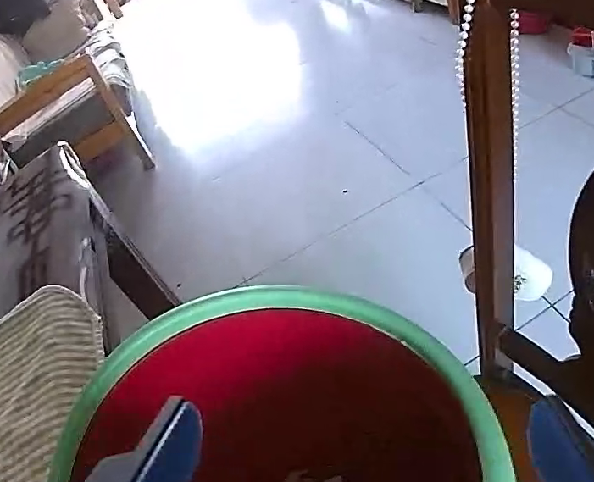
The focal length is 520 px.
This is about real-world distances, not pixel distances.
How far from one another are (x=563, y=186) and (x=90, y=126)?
1794 millimetres

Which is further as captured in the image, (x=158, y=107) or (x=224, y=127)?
(x=158, y=107)

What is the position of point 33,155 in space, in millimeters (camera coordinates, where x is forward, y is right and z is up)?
(1963, -1105, 361)

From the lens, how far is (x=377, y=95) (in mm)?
1964

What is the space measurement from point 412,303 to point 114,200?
143.6 cm

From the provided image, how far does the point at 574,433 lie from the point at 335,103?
2028 mm

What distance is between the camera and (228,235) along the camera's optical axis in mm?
1680

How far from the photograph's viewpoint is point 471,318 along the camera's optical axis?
44.80 inches

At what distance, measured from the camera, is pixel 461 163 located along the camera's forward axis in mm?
1520

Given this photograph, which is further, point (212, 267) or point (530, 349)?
point (212, 267)

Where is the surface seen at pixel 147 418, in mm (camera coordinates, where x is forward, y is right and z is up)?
(300, -95, -107)

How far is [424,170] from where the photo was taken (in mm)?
1553

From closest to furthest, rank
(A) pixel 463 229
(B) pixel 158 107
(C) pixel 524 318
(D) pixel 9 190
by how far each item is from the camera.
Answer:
(D) pixel 9 190, (C) pixel 524 318, (A) pixel 463 229, (B) pixel 158 107

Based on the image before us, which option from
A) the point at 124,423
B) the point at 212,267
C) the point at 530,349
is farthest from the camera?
the point at 212,267

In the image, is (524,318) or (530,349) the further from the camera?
(524,318)

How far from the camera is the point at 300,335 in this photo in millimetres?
300

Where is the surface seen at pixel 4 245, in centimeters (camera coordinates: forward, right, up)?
(59.7, -37.8, -0.1)

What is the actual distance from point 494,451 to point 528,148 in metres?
1.459

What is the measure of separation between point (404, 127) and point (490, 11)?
1.446 m

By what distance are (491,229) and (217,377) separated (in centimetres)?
29.0

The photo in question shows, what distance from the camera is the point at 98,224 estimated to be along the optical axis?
0.652m

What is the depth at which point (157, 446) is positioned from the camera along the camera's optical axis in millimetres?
100

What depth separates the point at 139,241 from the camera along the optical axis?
1.846 meters
